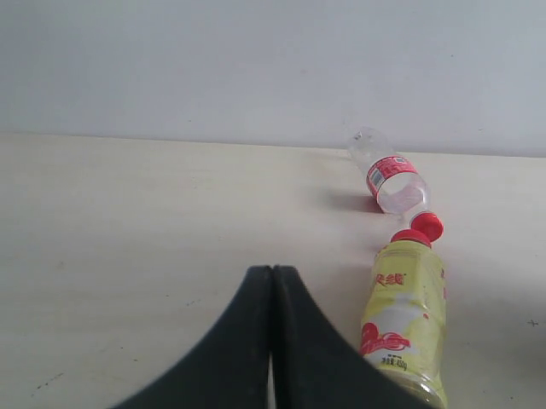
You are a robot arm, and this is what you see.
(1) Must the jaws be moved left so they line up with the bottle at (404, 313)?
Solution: no
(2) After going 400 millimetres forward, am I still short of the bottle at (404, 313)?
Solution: no
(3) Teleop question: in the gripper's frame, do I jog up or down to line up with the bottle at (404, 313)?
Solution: down
